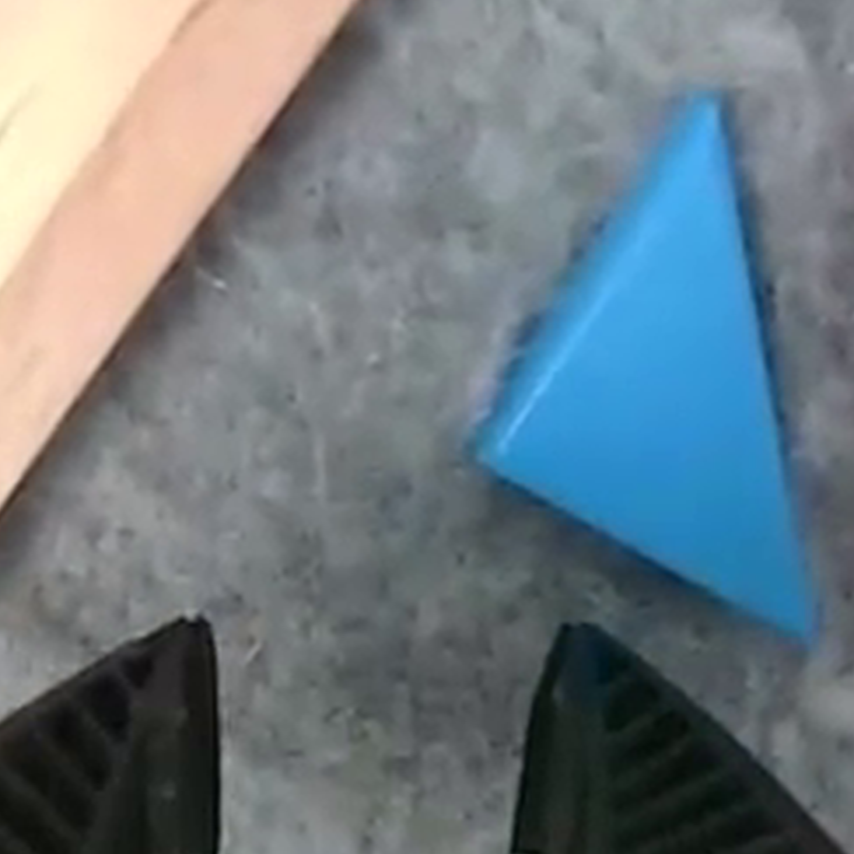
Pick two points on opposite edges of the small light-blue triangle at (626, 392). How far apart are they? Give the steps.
Actual size ≈ 2.3 cm
Opposite edges: (489, 418), (767, 366)
Apparent size = sqrt((767 - 489)^2 + (418 - 366)^2) = 283 px
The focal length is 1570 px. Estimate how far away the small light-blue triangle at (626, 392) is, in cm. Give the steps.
Distance from the camera = focal length * actual size / apparent size = 1570 * 2.3 / 283 = 12.8 cm
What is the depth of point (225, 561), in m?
0.14
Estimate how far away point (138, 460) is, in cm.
13.6
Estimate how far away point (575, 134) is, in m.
0.13
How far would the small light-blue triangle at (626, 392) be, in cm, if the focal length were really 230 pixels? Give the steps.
Distance from the camera = focal length * actual size / apparent size = 230 * 2.3 / 283 = 1.9 cm
